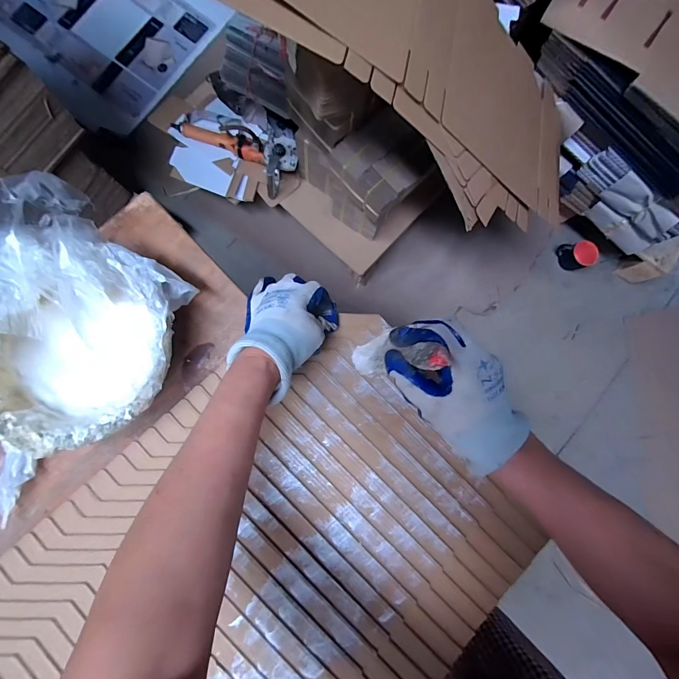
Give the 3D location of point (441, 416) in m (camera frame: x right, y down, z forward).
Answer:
(0.088, 0.066, 0.284)

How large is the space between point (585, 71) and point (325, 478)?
1095 mm

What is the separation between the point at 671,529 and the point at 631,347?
2.982 ft

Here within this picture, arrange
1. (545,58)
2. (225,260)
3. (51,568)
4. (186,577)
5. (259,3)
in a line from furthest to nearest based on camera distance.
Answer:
(225,260) → (545,58) → (259,3) → (51,568) → (186,577)

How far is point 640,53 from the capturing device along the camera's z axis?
76.2cm

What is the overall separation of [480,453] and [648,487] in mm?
1916

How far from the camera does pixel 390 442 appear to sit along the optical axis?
1.265 feet

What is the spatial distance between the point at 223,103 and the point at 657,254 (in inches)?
60.42

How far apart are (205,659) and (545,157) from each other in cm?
107.5

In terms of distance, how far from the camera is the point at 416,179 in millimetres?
811

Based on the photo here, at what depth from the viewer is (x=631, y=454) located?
1.526 m

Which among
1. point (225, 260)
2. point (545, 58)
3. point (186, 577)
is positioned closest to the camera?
point (186, 577)

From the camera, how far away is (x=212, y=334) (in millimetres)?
398

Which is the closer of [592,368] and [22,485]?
[22,485]

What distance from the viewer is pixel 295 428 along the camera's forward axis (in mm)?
375

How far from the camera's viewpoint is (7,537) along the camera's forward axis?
0.362 m

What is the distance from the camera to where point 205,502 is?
0.219 m

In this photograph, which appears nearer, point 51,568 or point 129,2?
point 51,568

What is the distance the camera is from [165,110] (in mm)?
1005

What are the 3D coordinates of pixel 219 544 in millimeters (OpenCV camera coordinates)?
(-81, 138, 224)

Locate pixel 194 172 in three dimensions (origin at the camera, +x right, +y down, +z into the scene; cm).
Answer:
(-44.0, -50.8, 100.9)

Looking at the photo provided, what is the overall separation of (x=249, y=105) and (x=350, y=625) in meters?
1.203

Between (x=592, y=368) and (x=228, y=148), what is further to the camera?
(x=592, y=368)
